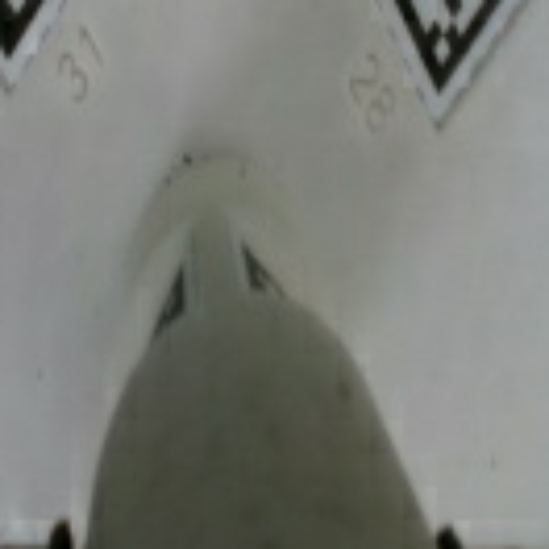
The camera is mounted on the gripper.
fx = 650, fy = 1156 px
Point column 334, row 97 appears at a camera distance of 142 millimetres.
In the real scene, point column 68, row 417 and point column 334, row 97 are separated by 70 millimetres, point to point.
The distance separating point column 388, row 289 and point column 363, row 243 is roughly 8 millimetres.
